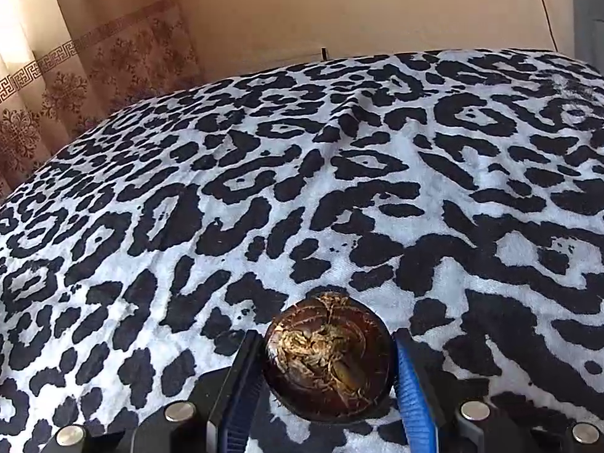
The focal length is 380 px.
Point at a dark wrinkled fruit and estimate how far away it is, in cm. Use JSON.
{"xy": [329, 368], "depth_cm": 10.3}
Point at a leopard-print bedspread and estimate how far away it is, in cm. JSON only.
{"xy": [507, 212], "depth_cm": 20.8}
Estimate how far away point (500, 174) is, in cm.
23.0
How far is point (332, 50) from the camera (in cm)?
147.4
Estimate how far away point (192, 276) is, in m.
0.230
